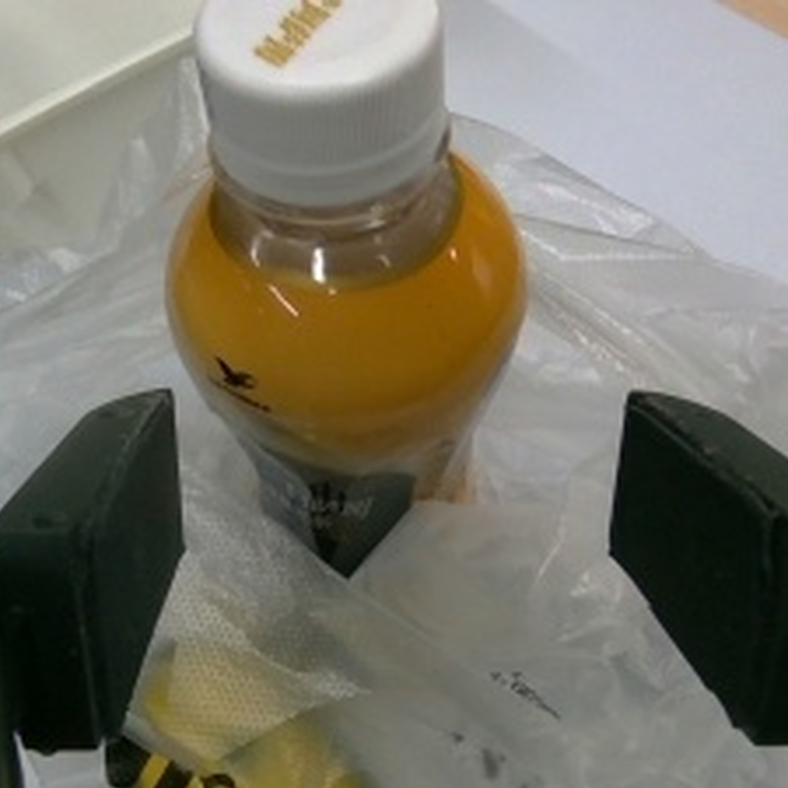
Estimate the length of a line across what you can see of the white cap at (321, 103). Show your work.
True size ≈ 2.7 cm
Edge pixels: (208, 103), (443, 103)
Apparent size = 443 - 208 = 235 px
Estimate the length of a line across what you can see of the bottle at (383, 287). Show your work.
True size ≈ 5.5 cm
Edge pixels: (169, 287), (523, 287)
Apparent size = 523 - 169 = 354 px
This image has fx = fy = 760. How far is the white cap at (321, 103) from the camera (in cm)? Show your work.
Depth = focal length × true size / apparent size = 760 × 2.7 / 235 = 8.7 cm
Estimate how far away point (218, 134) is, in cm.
9.2
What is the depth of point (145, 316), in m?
0.185
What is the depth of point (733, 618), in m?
0.079
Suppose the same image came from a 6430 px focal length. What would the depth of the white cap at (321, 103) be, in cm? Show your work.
Depth = focal length × true size / apparent size = 6430 × 2.7 / 235 = 73.9 cm
